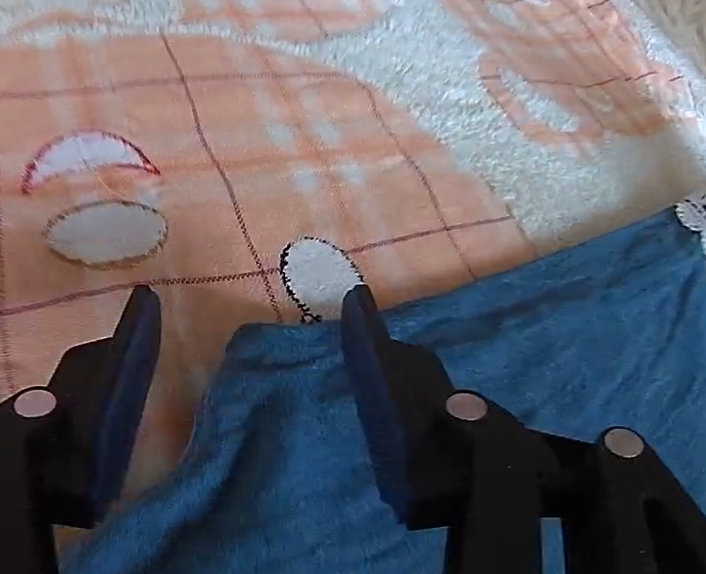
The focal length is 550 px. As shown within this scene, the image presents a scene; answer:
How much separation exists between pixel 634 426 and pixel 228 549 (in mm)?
142

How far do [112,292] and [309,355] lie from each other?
0.057 meters

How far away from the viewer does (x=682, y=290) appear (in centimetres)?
21.5

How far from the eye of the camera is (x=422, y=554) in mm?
124

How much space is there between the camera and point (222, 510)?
0.359 ft

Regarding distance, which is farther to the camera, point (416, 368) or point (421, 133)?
point (421, 133)

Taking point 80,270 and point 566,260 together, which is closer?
point 80,270

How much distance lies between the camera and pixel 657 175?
283 millimetres

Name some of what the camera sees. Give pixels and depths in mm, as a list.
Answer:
- orange-and-white blanket [159,32]: 190 mm

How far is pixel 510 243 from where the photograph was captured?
0.690 feet

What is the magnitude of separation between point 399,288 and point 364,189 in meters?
0.039

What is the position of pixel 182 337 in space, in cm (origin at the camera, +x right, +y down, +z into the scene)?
(-4.5, 1.4, 14.3)

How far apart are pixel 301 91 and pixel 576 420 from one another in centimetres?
15.8

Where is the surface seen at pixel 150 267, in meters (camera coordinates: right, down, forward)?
(-0.057, -0.004, 0.148)

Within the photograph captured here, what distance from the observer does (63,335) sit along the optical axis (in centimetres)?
12.8

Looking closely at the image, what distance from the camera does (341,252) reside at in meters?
0.177

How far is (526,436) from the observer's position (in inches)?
3.05

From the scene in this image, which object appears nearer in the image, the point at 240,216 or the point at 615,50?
the point at 240,216
